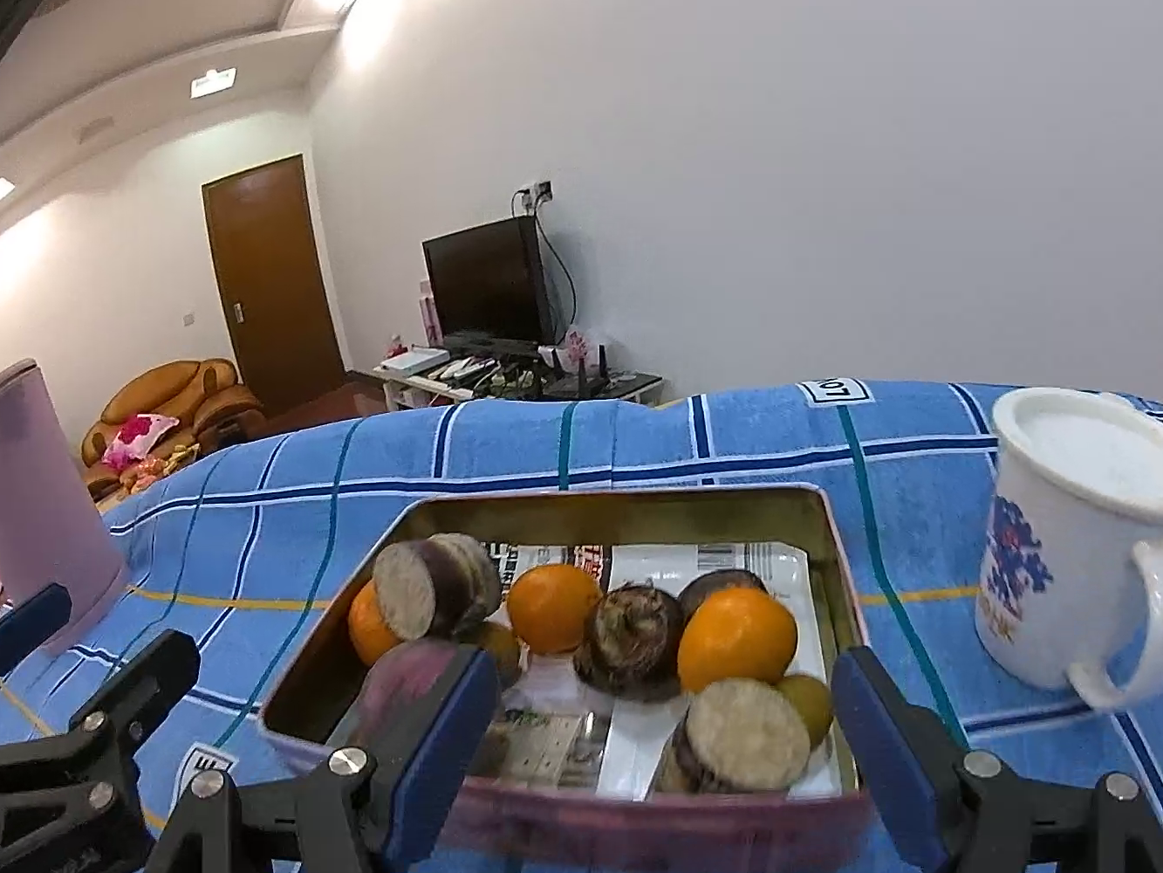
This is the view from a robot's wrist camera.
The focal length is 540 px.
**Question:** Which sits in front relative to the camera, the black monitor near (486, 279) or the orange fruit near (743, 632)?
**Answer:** Looks like the orange fruit.

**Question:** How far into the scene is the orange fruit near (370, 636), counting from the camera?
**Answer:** The camera is 18.5 cm from the orange fruit near (370, 636).

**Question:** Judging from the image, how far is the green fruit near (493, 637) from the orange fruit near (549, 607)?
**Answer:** Roughly 2.6 cm.

